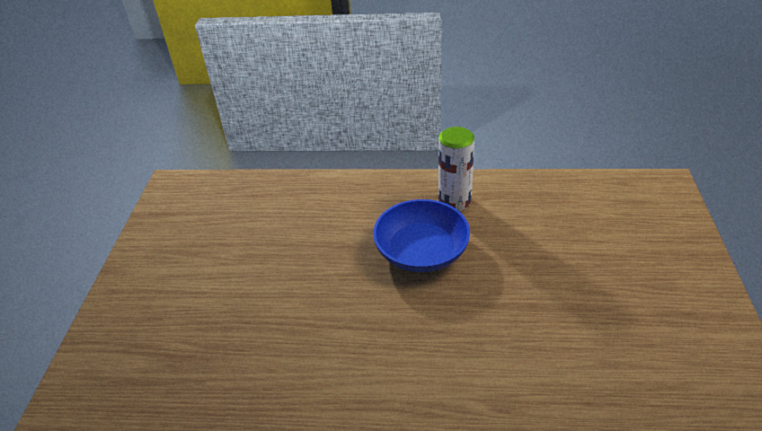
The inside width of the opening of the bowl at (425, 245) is 13 cm.
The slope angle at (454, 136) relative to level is 0°.
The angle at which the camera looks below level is 42°.
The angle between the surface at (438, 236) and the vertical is 90°.
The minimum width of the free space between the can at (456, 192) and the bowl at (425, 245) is 2 cm.
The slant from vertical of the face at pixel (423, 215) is 41°.
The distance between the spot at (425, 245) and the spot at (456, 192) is 10 cm.
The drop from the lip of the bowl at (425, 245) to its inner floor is 3 cm.
